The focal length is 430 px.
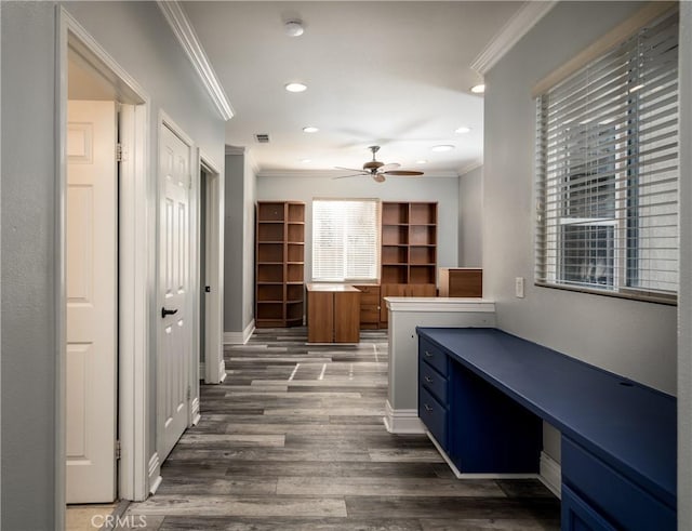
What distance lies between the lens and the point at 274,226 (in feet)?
24.8

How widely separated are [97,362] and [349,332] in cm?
438

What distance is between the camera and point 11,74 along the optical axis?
116 cm

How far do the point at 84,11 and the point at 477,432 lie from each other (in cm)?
269

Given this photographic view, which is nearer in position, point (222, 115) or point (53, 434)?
point (53, 434)

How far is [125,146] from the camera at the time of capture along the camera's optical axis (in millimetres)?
2152

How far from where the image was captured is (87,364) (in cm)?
212

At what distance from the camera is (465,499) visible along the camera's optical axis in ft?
7.41

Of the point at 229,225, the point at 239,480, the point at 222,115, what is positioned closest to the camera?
the point at 239,480

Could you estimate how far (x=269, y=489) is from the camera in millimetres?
2350

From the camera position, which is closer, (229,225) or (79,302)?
(79,302)

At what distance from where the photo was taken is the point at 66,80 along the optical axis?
1408 millimetres

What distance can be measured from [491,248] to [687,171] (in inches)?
95.4

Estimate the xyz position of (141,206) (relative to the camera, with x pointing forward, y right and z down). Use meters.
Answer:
(2.16, -1.04, -0.30)

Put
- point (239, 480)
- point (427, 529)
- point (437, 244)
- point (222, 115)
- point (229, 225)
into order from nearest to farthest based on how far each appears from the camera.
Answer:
point (427, 529), point (239, 480), point (222, 115), point (229, 225), point (437, 244)

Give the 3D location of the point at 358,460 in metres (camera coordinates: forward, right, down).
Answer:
(2.70, 0.08, 1.23)

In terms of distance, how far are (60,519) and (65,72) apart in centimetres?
147

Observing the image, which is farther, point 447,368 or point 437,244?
point 437,244

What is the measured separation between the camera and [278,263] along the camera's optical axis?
24.5 ft

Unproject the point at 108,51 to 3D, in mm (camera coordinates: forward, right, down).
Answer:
(1774, -986, -889)

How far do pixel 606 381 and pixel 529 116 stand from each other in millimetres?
1618

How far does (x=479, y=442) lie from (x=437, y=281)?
5448 mm

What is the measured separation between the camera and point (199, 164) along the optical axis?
3.30 m
